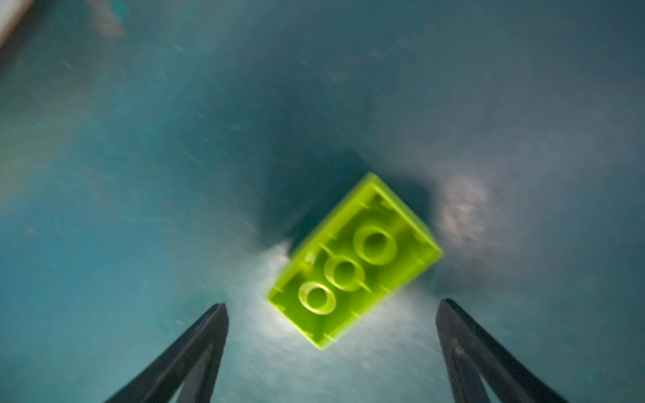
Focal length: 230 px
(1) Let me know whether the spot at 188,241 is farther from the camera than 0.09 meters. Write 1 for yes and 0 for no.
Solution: 1
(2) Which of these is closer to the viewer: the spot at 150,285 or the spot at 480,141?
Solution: Between the spot at 150,285 and the spot at 480,141, the one closer to the camera is the spot at 480,141.
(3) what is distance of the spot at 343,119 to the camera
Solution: From where the picture was taken, the spot at 343,119 is about 0.10 meters away.
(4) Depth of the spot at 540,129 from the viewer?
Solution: The z-distance from the camera to the spot at 540,129 is 0.08 meters.
